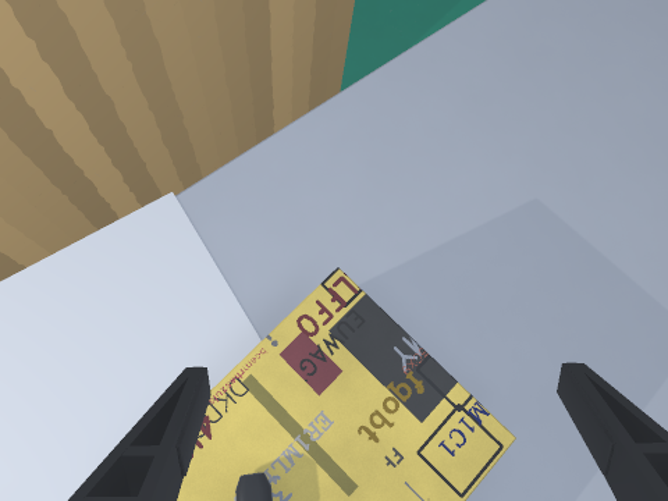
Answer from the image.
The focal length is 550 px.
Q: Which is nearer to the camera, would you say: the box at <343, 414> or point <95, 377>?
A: the box at <343, 414>
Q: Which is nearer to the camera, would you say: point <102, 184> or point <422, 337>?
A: point <422, 337>
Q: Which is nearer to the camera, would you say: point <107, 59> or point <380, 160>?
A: point <380, 160>
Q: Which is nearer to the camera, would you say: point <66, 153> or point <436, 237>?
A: point <436, 237>
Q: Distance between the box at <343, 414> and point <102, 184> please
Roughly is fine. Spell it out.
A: seven hundred forty-nine millimetres
